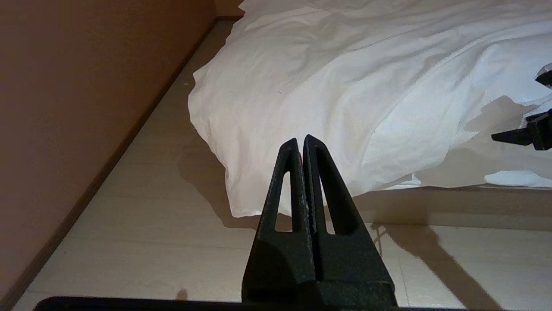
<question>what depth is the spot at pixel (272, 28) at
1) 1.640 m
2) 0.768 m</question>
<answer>2</answer>
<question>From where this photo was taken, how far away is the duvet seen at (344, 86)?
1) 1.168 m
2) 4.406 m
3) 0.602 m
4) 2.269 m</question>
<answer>3</answer>
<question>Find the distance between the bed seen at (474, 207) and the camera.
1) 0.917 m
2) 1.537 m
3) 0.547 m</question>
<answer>1</answer>
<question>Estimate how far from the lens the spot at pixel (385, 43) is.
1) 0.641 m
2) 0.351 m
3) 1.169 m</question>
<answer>1</answer>
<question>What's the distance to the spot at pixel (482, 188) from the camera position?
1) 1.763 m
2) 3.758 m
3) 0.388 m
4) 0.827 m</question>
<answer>4</answer>
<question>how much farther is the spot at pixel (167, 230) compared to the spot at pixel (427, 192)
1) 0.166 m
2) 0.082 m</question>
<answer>1</answer>
